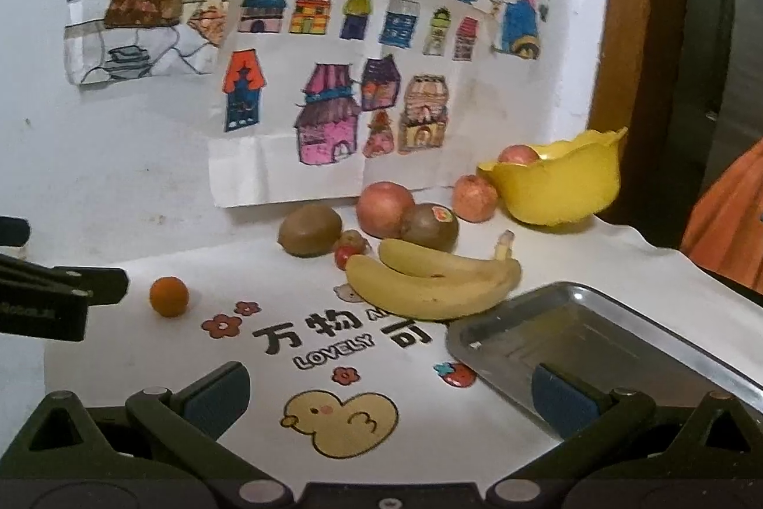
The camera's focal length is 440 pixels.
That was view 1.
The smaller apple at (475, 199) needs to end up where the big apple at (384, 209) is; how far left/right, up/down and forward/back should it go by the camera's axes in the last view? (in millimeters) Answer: 115 mm to the left, then 24 mm down, then 84 mm back
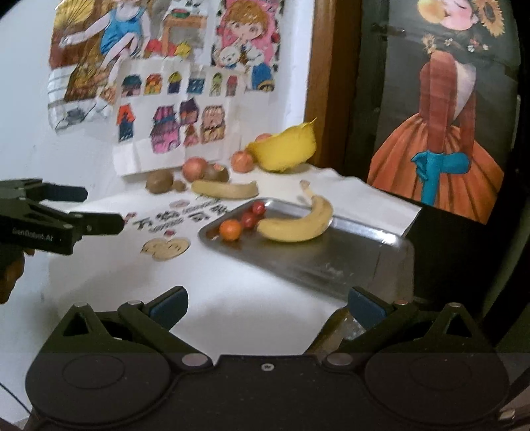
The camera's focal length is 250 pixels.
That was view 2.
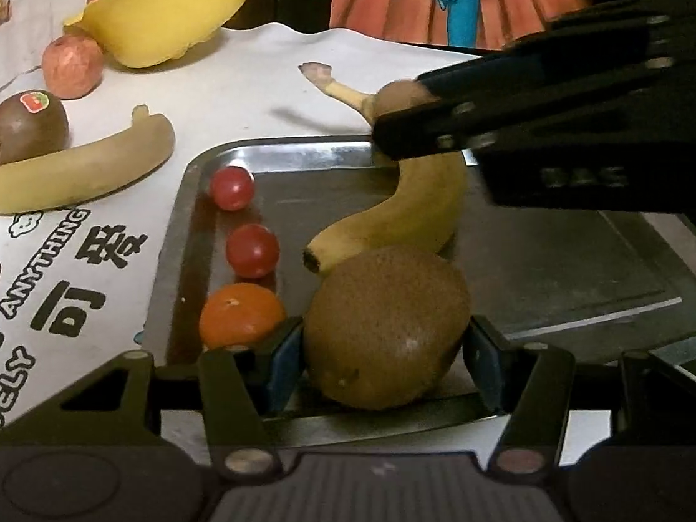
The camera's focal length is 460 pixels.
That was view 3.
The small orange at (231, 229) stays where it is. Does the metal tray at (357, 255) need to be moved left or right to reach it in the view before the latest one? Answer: left
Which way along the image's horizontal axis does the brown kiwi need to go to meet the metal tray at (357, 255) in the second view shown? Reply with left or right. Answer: right
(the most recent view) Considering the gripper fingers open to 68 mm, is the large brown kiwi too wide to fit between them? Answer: no
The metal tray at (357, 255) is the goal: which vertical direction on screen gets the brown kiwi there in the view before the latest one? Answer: down
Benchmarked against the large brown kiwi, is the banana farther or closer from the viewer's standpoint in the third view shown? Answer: farther
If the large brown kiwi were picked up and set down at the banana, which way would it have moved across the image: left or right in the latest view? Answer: left
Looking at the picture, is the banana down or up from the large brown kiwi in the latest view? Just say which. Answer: up
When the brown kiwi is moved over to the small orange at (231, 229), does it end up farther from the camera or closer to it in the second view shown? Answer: closer
